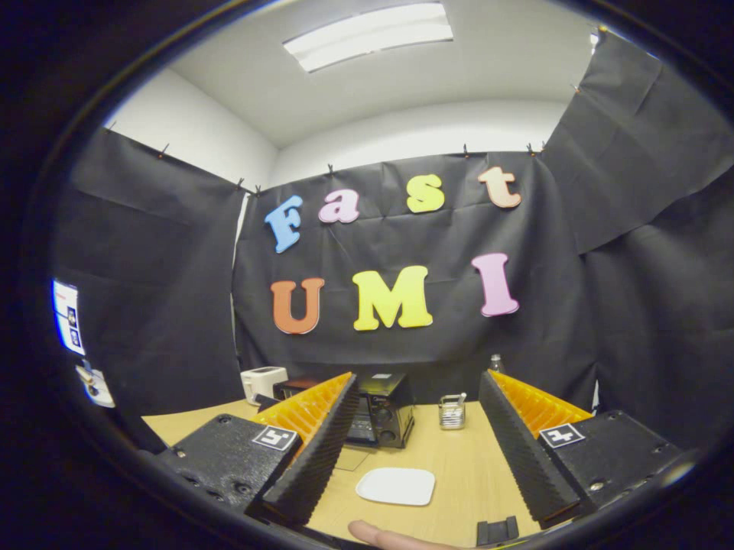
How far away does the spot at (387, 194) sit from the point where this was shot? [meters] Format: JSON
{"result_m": 1.29}
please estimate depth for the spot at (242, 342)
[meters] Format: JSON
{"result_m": 1.25}
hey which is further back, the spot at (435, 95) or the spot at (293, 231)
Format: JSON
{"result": "spot at (435, 95)"}
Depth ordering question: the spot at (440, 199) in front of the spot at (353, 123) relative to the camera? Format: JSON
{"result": true}
